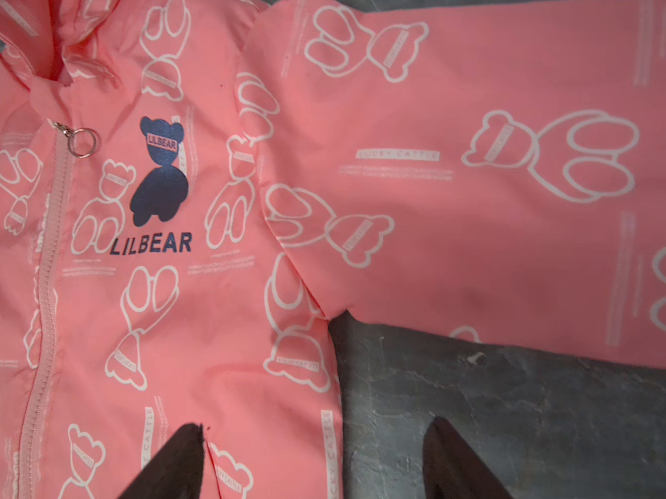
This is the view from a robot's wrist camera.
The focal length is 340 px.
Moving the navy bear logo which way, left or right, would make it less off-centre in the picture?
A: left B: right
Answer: B
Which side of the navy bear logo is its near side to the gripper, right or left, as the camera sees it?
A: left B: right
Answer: B
